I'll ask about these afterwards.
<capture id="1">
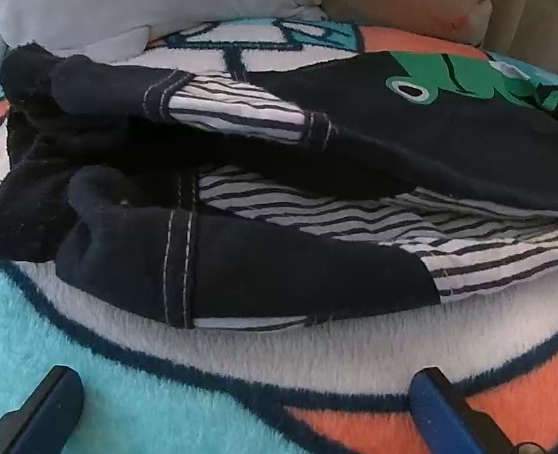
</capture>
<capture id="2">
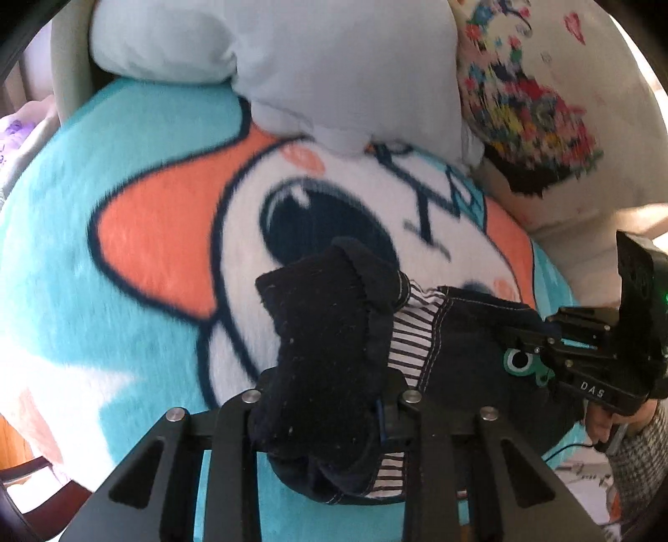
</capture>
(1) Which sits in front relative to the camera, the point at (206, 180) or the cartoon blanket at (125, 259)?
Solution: The cartoon blanket at (125, 259)
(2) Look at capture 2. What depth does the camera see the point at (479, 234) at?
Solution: 237 mm
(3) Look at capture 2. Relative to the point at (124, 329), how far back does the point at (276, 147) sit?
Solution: 71 mm
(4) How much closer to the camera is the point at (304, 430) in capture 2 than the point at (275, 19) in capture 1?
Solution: 236 mm
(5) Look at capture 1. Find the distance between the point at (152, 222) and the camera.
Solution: 95 mm
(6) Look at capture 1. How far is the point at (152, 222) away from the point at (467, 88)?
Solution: 218 mm
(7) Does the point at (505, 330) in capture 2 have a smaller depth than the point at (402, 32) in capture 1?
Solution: Yes
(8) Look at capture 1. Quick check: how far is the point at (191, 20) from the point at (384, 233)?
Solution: 244 mm
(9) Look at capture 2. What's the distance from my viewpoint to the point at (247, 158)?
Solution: 155 mm
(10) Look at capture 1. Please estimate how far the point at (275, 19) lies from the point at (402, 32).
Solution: 113 mm
